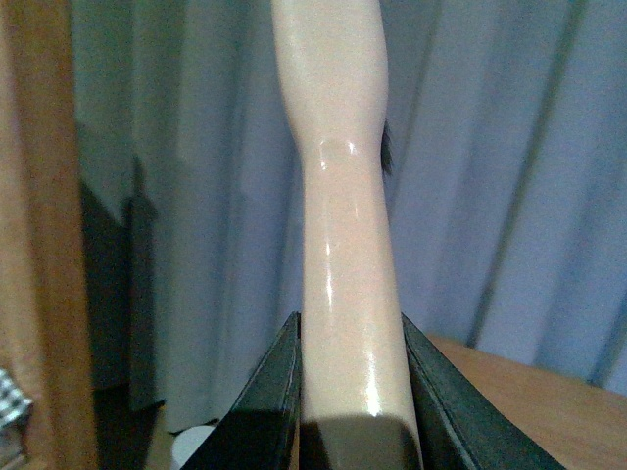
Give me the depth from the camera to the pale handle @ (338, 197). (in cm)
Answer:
around 9.7 cm
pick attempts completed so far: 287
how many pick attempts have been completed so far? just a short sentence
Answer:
287 pick attempts have been completed so far.
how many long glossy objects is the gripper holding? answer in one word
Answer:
one
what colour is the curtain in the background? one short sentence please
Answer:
the curtain is a greyish blue.
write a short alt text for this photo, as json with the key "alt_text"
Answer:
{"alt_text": "a long glossy object held upright by a black gripper, with a hanging curtain behind it"}
